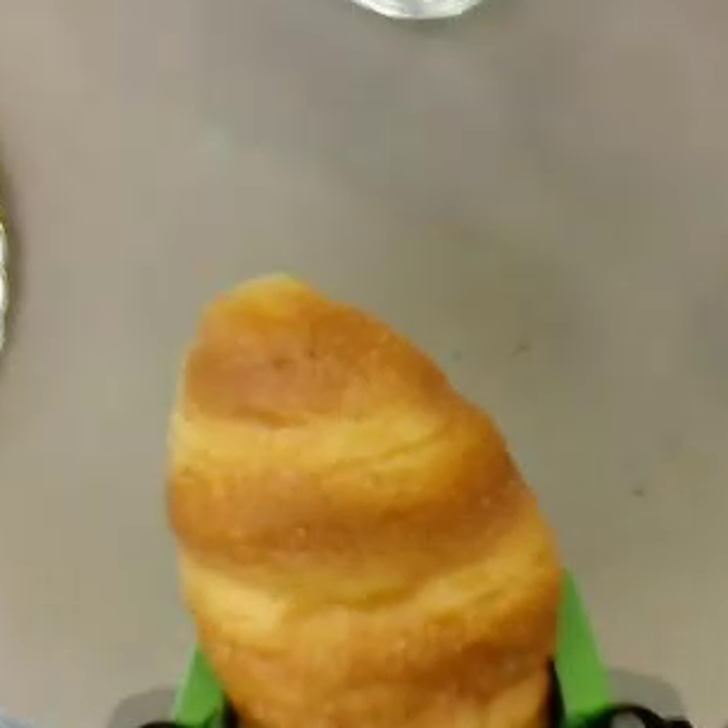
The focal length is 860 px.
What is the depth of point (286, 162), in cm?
30.4
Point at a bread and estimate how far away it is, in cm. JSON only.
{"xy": [372, 565], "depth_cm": 10.8}
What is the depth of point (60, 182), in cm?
31.0
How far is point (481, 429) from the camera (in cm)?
12.0
